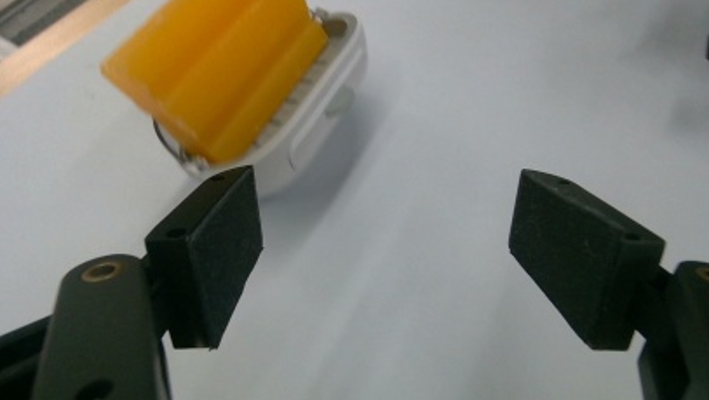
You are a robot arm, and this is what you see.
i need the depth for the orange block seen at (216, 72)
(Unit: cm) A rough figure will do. 18 cm from the camera.
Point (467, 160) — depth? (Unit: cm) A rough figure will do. 24 cm, roughly.
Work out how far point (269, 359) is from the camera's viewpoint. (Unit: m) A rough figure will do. Somewhere near 0.19 m.
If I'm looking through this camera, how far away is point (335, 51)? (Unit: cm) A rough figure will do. Roughly 22 cm from the viewpoint.
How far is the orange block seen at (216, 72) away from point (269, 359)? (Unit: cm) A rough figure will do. roughly 14 cm
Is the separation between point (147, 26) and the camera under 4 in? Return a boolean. false
